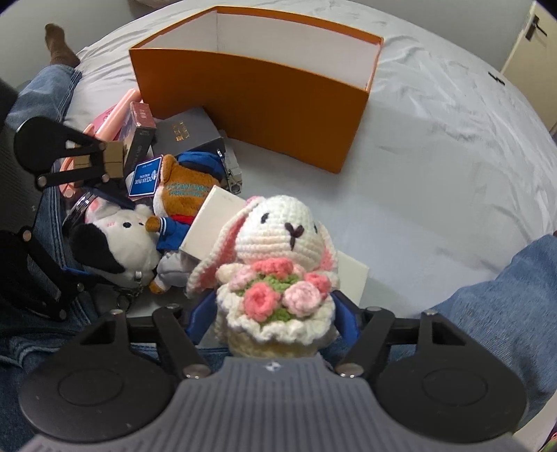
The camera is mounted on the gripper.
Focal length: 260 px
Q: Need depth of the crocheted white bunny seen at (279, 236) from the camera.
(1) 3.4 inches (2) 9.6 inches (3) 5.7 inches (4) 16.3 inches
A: 3
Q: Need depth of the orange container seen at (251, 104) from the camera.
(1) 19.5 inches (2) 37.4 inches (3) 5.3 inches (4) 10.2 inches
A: 4
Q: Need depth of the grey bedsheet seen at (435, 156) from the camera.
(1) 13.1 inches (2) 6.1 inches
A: 1
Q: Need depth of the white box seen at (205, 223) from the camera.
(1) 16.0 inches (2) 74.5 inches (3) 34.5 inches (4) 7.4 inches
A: 4
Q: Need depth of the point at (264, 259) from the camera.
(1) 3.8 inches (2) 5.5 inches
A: 2
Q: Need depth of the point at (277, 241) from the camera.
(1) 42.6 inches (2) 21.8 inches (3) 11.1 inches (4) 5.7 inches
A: 4
